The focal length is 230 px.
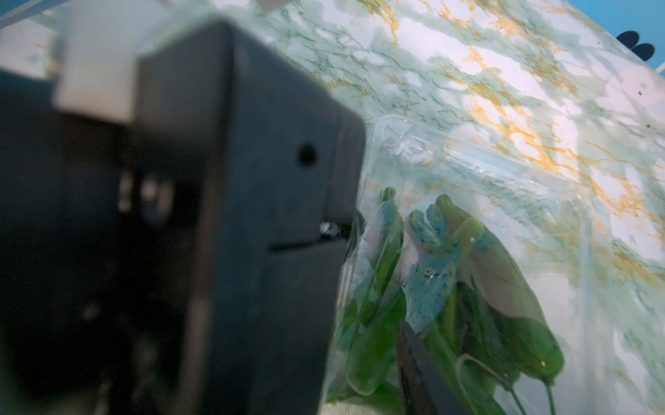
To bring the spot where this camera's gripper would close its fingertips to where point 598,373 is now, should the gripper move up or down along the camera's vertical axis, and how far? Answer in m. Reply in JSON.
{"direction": "down", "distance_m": 0.067}

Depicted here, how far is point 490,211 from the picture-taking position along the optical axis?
19.6 cm

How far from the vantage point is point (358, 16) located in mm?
244

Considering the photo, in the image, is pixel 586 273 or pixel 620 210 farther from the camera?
pixel 620 210

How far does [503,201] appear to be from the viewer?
7.89 inches

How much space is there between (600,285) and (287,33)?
344 mm

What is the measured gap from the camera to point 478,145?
0.704ft

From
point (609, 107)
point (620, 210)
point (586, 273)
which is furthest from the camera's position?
point (609, 107)

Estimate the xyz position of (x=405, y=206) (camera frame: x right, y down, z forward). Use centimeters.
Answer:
(4.9, 0.3, 18.7)

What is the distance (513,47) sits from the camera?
263 millimetres

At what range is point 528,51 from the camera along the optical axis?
264mm

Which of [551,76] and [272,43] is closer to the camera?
[272,43]

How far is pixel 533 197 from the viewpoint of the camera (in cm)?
20.6

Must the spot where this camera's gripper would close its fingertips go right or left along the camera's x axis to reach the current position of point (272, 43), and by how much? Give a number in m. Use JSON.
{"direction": "left", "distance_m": 0.069}

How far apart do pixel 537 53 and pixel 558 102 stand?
0.211 feet

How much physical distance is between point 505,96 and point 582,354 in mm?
218

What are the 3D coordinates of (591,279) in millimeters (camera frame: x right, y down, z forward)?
(201, 59, 190)

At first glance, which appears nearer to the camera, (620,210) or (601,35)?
(620,210)

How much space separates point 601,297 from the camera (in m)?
0.187

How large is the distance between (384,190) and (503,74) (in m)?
0.190

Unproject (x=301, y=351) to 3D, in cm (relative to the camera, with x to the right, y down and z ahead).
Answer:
(-0.7, 2.4, 3.9)

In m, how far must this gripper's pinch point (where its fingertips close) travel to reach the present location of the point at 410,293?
0.059

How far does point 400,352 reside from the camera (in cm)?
8.9

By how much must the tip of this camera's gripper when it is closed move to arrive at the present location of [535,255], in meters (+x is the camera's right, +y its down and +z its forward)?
(0.154, -0.011, 0.094)

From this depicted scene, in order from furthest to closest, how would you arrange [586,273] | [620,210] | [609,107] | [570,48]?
[570,48] > [609,107] > [620,210] > [586,273]

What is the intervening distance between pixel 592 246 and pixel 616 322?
56 mm

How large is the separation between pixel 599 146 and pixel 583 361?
19.4cm
